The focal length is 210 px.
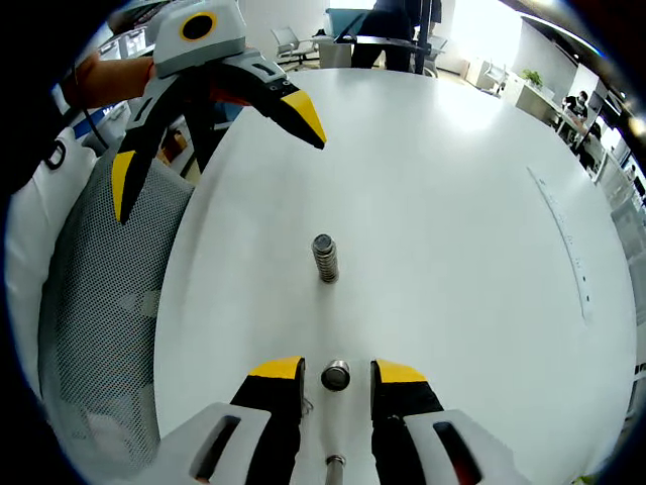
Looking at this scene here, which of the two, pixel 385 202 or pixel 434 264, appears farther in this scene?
pixel 385 202

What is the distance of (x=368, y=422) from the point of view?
5.20 inches

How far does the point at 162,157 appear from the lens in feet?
3.60

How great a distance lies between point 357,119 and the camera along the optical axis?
29.3 centimetres

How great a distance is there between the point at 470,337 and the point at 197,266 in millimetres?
280

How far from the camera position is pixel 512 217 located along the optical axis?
207mm

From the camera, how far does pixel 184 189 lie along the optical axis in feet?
0.79

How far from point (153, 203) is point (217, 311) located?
0.579 feet

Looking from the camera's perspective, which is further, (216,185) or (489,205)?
(216,185)

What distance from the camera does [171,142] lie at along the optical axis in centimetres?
116.2

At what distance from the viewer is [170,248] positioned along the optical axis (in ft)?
0.73

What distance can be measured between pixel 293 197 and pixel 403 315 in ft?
0.54

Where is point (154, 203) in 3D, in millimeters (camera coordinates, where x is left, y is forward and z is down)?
(232, 202, -71)

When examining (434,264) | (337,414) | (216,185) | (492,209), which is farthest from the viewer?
(216,185)

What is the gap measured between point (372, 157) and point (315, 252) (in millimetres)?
179

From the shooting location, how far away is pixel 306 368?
0.15 m

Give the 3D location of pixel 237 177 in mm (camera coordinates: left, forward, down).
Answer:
(125, 248, -106)
